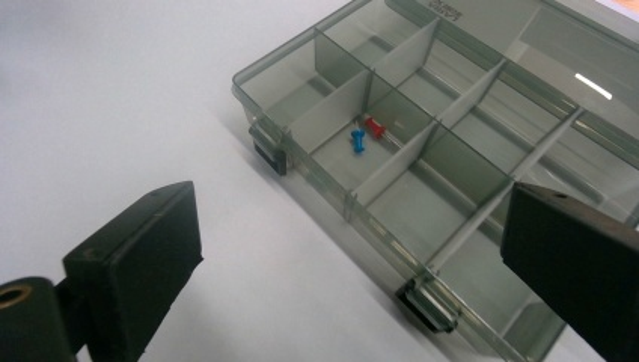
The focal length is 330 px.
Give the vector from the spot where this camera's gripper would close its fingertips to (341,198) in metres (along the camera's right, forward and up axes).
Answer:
(0.003, 0.052, 0.000)

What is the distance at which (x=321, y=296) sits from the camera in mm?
173

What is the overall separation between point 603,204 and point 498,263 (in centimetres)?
7.8

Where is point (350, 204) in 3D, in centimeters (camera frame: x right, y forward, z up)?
(1.6, 16.0, -1.1)

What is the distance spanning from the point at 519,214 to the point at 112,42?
29.5 centimetres

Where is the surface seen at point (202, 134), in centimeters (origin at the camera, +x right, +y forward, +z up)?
(-7.7, 21.7, 3.1)

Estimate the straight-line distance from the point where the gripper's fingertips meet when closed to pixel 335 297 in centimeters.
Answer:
8.0

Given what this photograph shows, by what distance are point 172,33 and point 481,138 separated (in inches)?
9.54

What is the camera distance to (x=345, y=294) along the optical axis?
173 millimetres

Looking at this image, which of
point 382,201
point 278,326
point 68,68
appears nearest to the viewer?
point 278,326

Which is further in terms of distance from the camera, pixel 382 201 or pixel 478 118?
pixel 478 118

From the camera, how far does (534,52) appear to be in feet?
0.808

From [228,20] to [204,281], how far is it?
20.3 cm

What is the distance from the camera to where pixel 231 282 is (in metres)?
0.177

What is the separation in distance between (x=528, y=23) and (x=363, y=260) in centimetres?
23.5

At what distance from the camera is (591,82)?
0.234 meters

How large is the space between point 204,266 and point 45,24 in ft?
0.804

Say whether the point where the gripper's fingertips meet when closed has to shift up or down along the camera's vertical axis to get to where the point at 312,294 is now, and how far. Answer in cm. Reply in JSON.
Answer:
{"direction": "down", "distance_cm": 5.2}

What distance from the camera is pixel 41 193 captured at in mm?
199

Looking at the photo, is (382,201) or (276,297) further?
(382,201)

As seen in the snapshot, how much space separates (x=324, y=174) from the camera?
0.525 feet

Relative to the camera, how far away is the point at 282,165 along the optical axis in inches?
7.42

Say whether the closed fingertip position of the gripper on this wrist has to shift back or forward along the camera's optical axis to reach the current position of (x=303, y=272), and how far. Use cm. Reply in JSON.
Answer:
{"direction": "forward", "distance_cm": 6.6}

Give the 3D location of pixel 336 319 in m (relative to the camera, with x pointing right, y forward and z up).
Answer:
(0.010, 0.168, -0.071)

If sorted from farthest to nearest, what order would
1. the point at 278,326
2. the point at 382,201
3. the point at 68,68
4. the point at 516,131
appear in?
the point at 68,68, the point at 516,131, the point at 382,201, the point at 278,326

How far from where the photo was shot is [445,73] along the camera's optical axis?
0.777ft
